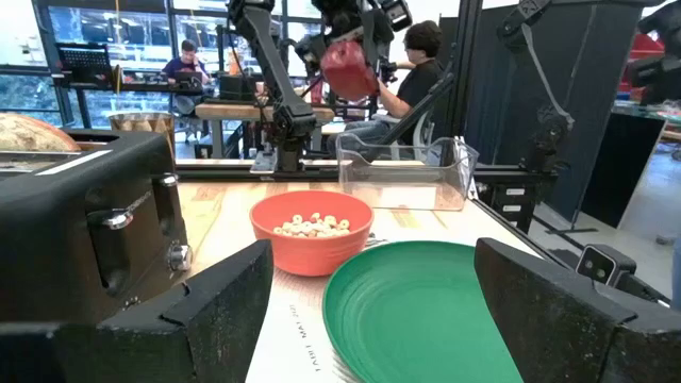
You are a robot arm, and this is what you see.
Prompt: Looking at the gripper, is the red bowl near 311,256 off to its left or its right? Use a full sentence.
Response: The side of the gripper that the red bowl near 311,256 is on is the left.

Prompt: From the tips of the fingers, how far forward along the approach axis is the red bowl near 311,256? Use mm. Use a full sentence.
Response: The fingertips would draw level with the red bowl near 311,256 after a forward move of 226 mm.

